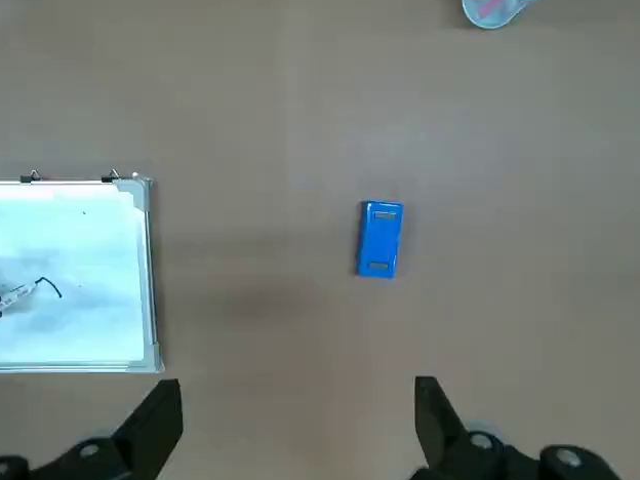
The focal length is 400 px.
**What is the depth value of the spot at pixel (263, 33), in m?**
Estimated at 0.559 m.

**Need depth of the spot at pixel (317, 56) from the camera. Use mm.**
Around 562 mm.

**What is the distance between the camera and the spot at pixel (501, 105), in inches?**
Estimated at 22.3 in.

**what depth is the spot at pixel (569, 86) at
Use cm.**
56.3 cm, roughly.

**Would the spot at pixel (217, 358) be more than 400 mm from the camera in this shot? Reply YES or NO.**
YES

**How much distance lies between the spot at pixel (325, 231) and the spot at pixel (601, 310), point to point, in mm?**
Straight line: 445 mm.

